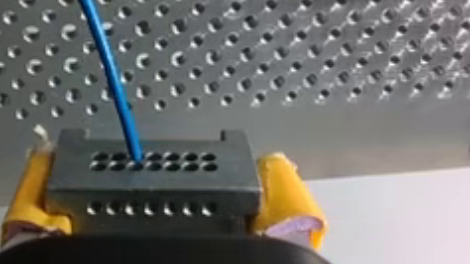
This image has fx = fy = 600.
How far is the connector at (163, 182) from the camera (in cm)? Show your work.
Real size ≈ 4.1 cm
Edge pixels: (48, 181), (256, 183)
Size in the image = √((256 - 48)² + (183 - 181)²) = 208 px
Distance = focal length · real size / size in the image = 600 · 4.1 / 208 = 11.8 cm
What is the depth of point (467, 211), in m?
0.819
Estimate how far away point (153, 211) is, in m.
0.119
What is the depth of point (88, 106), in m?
0.345
